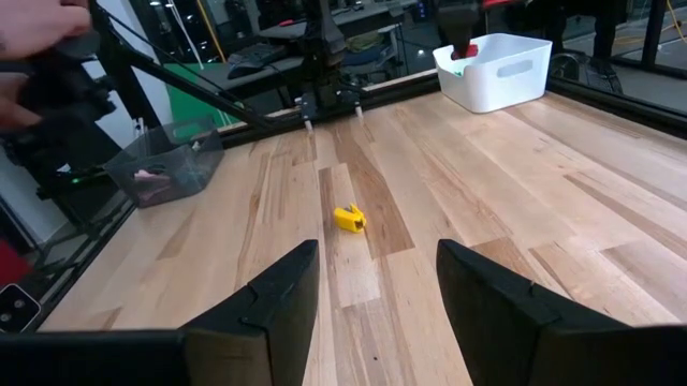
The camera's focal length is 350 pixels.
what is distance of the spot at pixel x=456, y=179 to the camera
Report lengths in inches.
approx. 16.4 in
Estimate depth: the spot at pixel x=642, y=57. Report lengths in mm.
approx. 2658 mm
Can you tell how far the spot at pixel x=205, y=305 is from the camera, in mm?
approx. 334 mm
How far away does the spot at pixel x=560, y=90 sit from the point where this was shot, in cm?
approx. 55.9 cm
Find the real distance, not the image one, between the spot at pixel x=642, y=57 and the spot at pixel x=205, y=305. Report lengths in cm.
approx. 354.1 cm
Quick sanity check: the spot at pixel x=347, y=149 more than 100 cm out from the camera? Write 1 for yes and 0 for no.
0
